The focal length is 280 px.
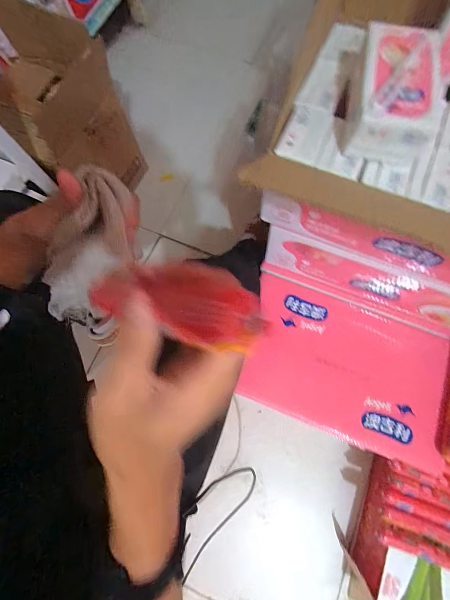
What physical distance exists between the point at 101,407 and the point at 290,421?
2.223 feet

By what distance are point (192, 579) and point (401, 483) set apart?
523mm

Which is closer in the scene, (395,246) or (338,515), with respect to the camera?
(395,246)

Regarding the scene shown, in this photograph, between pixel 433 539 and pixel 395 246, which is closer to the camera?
pixel 395 246

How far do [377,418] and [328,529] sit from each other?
1.485 ft

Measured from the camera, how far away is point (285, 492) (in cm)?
68.7

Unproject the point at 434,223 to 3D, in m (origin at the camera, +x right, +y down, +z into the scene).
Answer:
(0.197, -0.072, 0.255)

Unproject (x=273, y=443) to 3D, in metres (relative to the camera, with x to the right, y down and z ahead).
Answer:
(0.126, 0.372, 0.714)

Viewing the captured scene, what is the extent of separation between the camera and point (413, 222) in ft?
0.870

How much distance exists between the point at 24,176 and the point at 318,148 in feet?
2.311

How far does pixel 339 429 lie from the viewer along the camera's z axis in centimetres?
40.9

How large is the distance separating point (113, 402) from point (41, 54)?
3.418 ft

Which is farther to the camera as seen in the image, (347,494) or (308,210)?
(347,494)

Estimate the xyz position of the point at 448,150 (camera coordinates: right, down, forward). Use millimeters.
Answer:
(214, -142, 260)

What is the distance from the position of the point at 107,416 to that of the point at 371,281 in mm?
375

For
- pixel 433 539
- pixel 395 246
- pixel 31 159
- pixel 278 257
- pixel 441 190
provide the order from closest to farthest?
pixel 441 190 < pixel 395 246 < pixel 278 257 < pixel 433 539 < pixel 31 159

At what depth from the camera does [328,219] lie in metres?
0.314

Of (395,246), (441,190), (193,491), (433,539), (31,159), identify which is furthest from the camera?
(31,159)

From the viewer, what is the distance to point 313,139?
27.2 centimetres

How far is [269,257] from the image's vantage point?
462mm

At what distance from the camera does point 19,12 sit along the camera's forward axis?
70.1cm

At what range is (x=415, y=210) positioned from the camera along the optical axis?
0.832 ft

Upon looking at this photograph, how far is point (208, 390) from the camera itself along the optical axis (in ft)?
0.470
